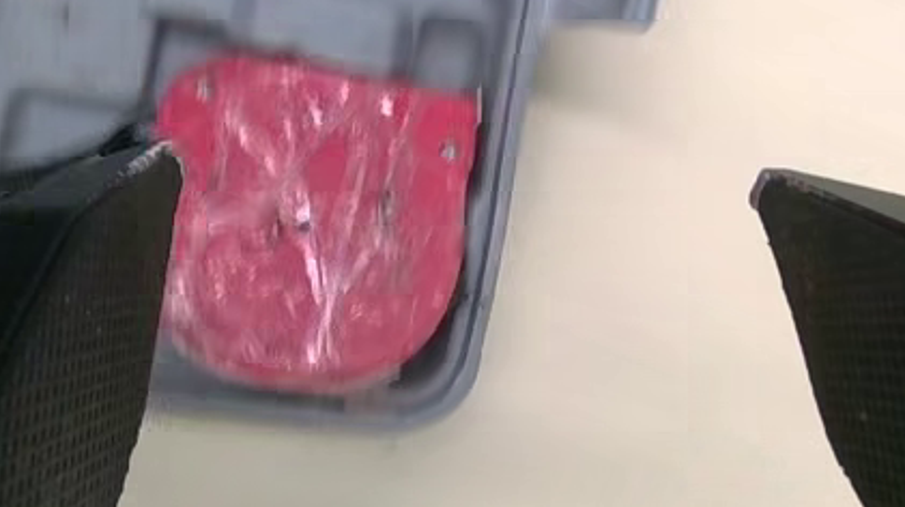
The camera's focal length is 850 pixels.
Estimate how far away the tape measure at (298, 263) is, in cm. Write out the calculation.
Actual span ≈ 5.6 cm
Edges: (283, 387), (324, 70)
Span in the image = √((324 − 283)² + (387 − 70)²) = 320 px
Depth = focal length × actual span ÷ span in the image = 850 × 5.6 ÷ 320 = 14.9 cm
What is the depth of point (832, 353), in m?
0.09
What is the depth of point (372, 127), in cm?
15.2
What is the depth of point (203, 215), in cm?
14.6
